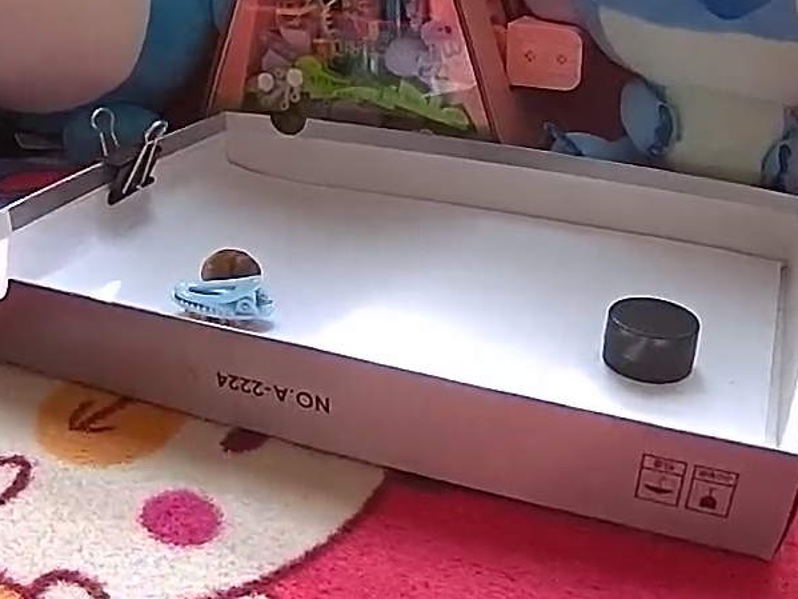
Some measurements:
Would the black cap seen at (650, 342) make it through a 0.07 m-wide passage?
Yes.

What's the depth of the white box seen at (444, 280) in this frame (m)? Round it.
~0.40 m.

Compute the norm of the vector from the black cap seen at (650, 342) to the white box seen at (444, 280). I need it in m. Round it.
~0.10 m.

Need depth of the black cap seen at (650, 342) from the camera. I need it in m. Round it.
~0.33 m.

